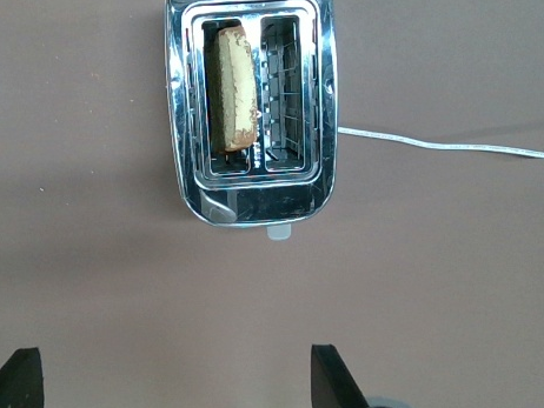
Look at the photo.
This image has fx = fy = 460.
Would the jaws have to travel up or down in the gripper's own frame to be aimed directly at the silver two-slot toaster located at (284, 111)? Up.
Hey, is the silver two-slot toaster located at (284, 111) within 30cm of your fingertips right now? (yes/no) No.
